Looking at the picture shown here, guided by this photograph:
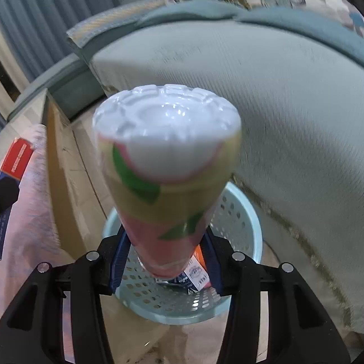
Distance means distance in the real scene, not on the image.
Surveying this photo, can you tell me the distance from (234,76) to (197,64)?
3.26 inches

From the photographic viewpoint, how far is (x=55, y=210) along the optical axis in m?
0.219

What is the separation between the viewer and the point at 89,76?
910mm

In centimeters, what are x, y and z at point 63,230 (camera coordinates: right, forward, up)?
(-18.6, 21.9, -7.7)

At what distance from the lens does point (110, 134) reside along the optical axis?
0.044m

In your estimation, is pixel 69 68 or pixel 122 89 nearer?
pixel 122 89

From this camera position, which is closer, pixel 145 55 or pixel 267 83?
pixel 267 83

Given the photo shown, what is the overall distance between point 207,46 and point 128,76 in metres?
0.280

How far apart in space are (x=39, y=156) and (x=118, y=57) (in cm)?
42.1

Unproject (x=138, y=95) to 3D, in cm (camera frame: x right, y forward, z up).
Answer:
(-1.7, 6.0, 3.4)

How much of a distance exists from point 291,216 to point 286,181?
8.2 centimetres

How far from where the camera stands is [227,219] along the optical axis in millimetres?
357

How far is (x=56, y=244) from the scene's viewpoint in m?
0.156

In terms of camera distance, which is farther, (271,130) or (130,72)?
(130,72)

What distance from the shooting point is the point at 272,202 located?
11.75 inches

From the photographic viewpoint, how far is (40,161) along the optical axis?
23.6 centimetres

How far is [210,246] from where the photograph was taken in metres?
0.088
